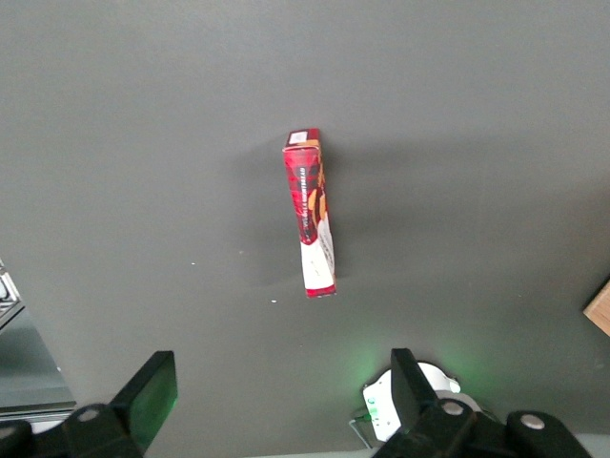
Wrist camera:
**How distant is the red cookie box at (313, 212) from the surface at (242, 127) in inches? Use a full sentence.**
The distance from the surface at (242, 127) to the red cookie box at (313, 212) is 6.5 in.

**How far apart, point to point, are the surface at (343, 134) and the surface at (512, 431) in inches? Use a full sentence.**
The surface at (343, 134) and the surface at (512, 431) sit about 18.5 in from each other.

**Who's closer to the camera, the surface at (512, 431) or the surface at (482, 405)? Use a full sentence.**
Checking the surface at (512, 431) against the surface at (482, 405), the one with less depth is the surface at (512, 431).

**What's the depth to the surface at (242, 127) in inches? Tell me briefly.**
The surface at (242, 127) sits 20.3 in from the camera.

